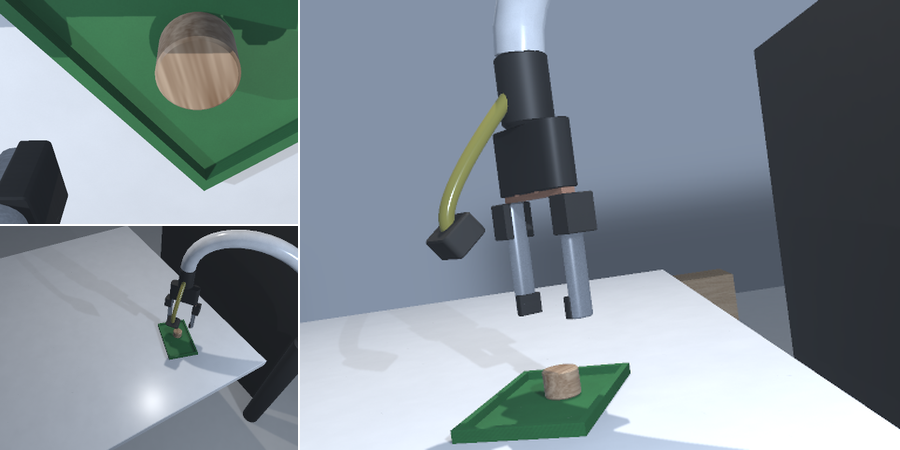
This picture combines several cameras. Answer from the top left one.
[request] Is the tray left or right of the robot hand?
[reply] Right
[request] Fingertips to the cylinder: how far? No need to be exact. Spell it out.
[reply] Fifty-two millimetres
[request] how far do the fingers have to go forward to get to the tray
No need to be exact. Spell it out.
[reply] Seventy-five millimetres
